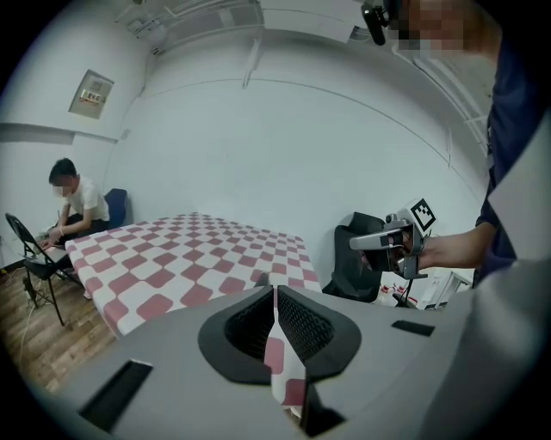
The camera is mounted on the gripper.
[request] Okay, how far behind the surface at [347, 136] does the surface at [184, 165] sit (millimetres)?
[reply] 152
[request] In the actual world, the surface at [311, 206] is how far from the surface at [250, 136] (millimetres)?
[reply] 793
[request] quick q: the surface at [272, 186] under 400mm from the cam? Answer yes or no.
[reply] No.
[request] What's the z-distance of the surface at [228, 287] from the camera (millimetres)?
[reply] 361
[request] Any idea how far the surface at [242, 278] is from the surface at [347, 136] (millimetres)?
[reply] 1279
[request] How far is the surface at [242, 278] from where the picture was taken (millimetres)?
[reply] 419
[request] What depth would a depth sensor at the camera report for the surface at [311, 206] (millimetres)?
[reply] 1039
